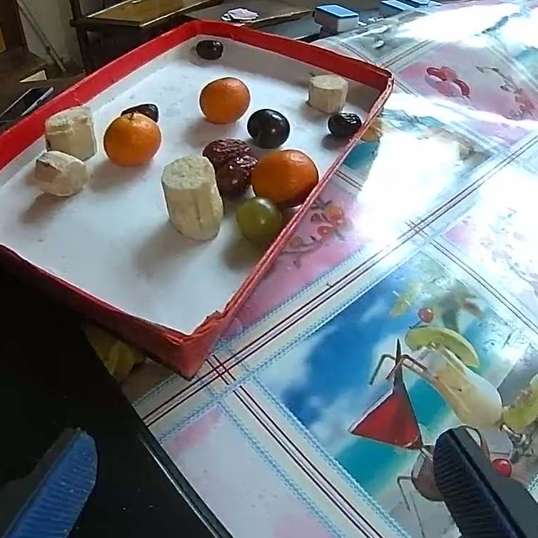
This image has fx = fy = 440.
What depth would a depth sensor at the camera report for the red-rimmed white tray at (107, 247)? Roughly is fine. Use a full sentence. In this image, the depth of the red-rimmed white tray at (107, 247) is roughly 22 cm.
Determine the distance from the green grape at (258, 218) to the red-rimmed white tray at (107, 247). Roughly is fine. Use a full sentence. The distance of the green grape at (258, 218) from the red-rimmed white tray at (107, 247) is about 8 cm.
Before I pick it up, is the green grape at (258, 218) wider than 4 cm? no
